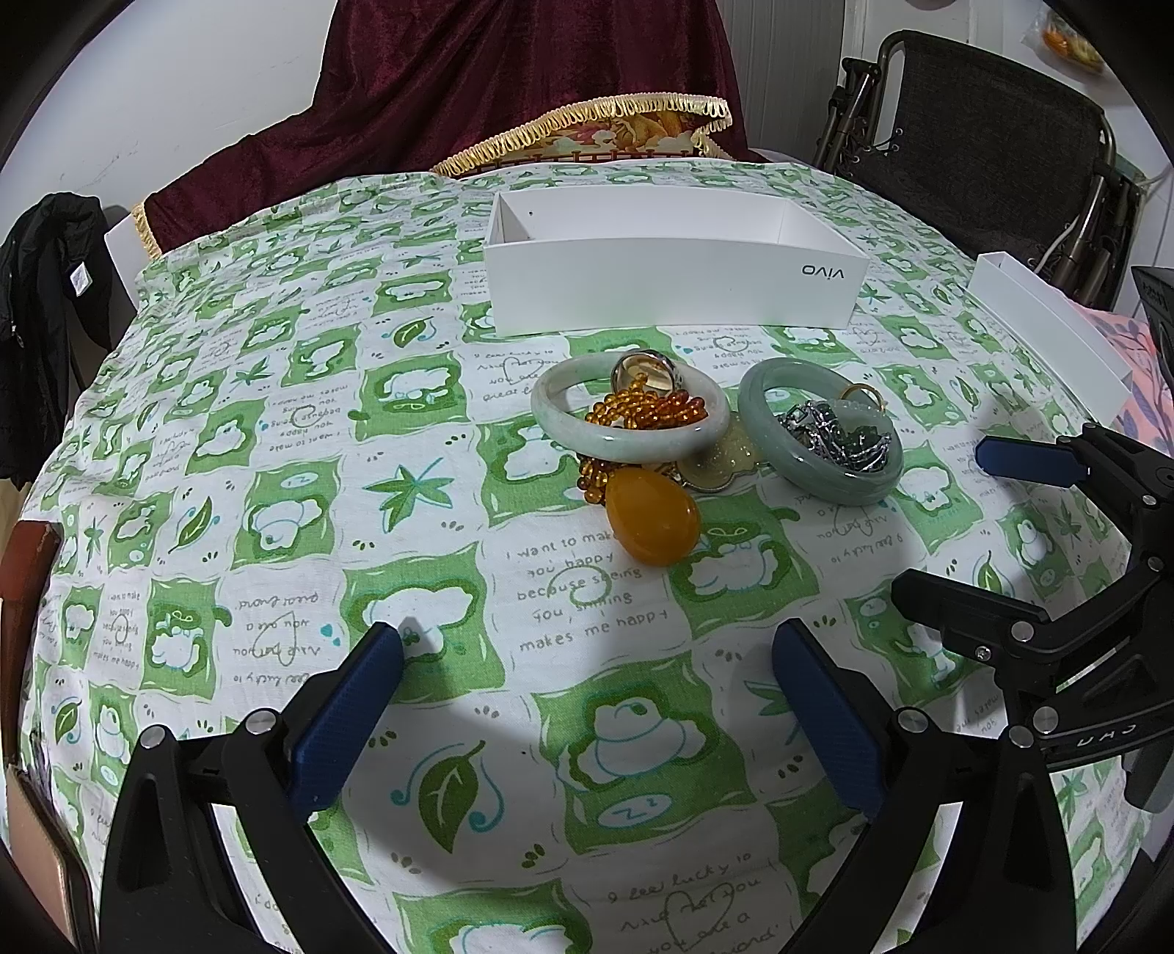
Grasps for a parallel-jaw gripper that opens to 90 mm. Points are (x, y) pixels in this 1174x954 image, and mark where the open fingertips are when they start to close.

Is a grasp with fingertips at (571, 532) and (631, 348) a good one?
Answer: Yes

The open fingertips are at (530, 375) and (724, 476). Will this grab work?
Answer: Yes

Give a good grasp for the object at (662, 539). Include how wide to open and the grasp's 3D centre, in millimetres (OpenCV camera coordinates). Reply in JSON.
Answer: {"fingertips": [[523, 381], [729, 475]], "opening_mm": 81, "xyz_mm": [10, -26, 150]}

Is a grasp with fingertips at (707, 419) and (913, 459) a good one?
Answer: No

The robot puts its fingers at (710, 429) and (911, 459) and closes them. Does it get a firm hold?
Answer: No

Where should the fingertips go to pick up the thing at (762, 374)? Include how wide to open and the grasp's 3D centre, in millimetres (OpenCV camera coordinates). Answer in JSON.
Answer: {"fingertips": [[721, 374], [919, 488]], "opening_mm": 90, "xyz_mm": [87, -26, 152]}

